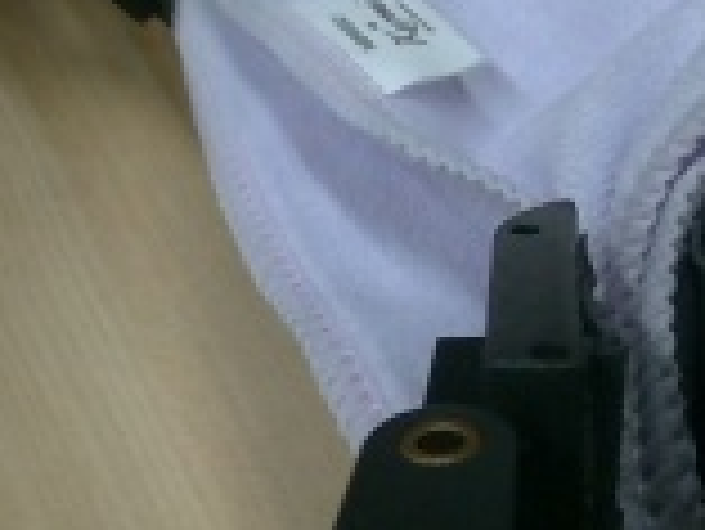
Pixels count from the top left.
point 460,361 vs the small white label at 383,29 nearer	Point 460,361.
point 514,168 depth (from camera)	12.2 centimeters.
distance from camera to point 204,226	21.5 centimeters.
sensor-to-point 478,437 distance	6.8 centimeters.
